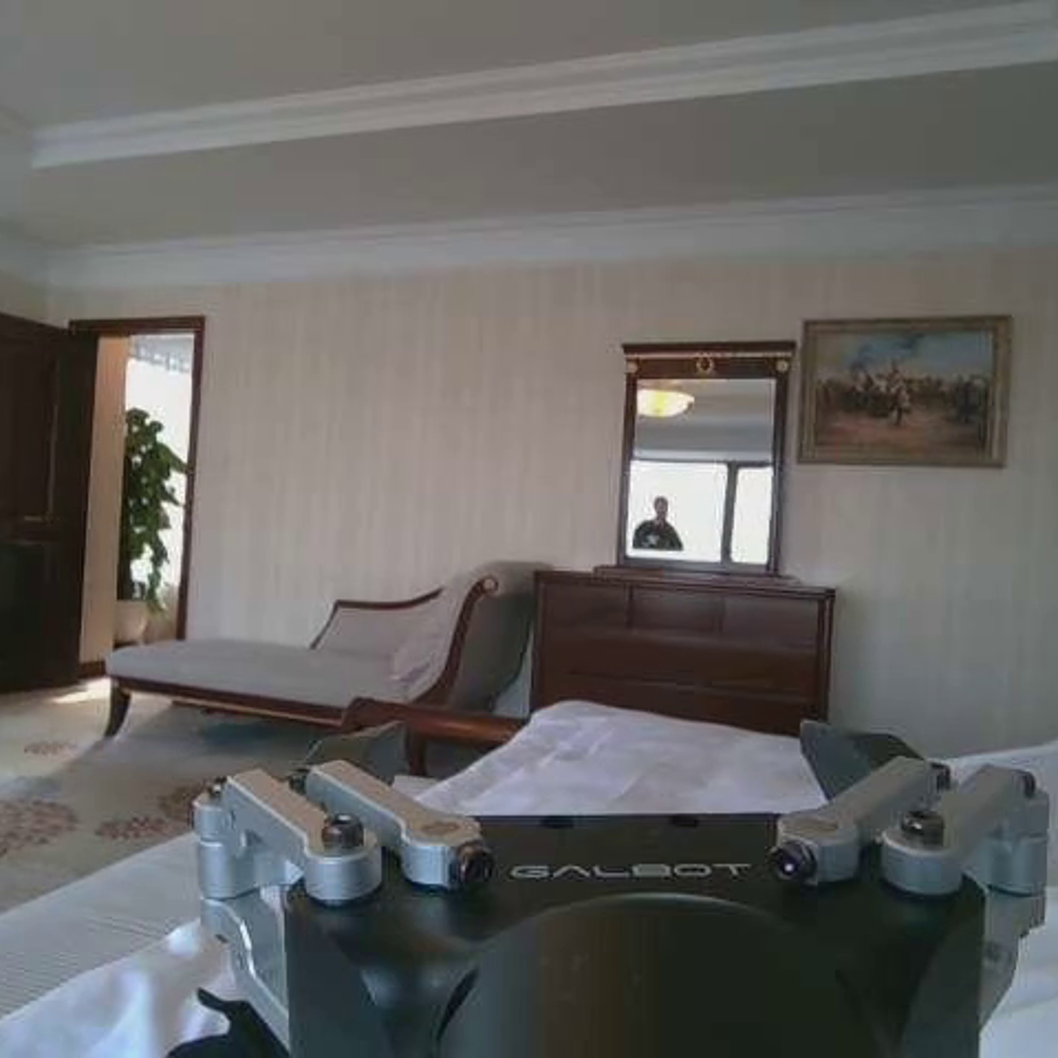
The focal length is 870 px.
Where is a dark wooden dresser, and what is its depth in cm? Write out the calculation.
Pixel: (682, 646)
Edges: (535, 635), (829, 660)
Apparent size = √((829 - 535)² + (660 - 635)²) = 295 px
Actual size ≈ 112.3 cm
Distance = focal length × actual size / apparent size = 870 × 112.3 / 295 = 331.2 cm
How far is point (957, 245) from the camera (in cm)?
346.8
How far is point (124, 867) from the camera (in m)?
1.35
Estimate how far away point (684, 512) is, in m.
3.75
